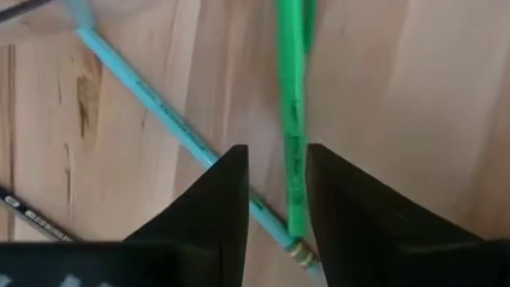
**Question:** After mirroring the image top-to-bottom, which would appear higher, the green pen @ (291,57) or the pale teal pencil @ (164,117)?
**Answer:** the pale teal pencil

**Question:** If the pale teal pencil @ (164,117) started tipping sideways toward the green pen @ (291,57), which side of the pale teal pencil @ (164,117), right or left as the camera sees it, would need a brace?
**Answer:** right

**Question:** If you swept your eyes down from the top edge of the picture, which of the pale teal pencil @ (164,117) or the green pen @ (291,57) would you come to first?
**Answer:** the green pen

